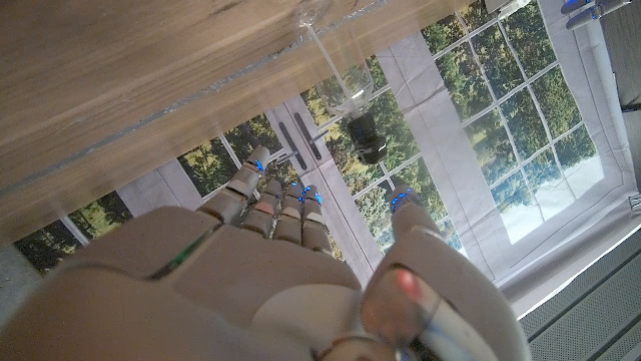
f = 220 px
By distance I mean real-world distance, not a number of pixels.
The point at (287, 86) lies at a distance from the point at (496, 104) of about 621 mm.
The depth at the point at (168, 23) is 170 mm.
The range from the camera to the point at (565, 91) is 701 mm.
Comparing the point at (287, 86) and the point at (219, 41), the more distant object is the point at (287, 86).
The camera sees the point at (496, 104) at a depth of 666 mm.
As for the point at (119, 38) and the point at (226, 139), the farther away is the point at (226, 139).
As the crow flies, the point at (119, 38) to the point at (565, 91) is 1064 mm.
